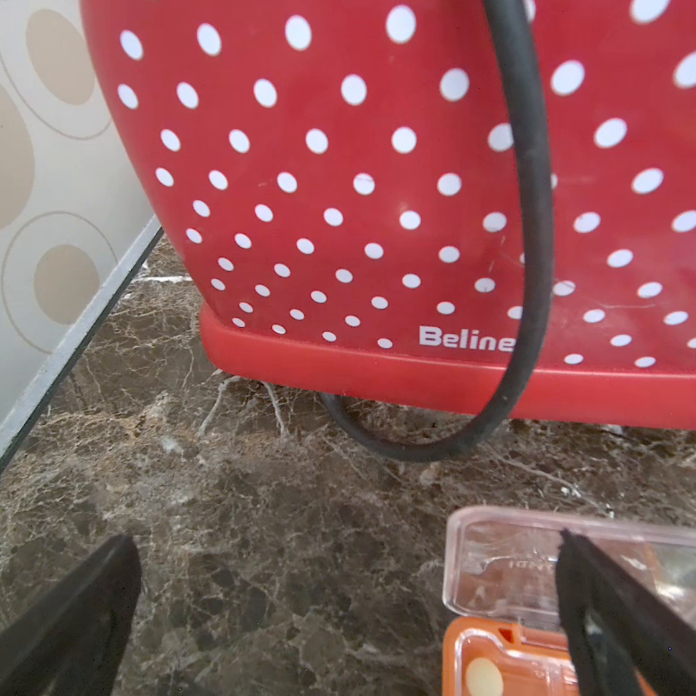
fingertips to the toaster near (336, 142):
4 inches
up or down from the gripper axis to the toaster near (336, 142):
up
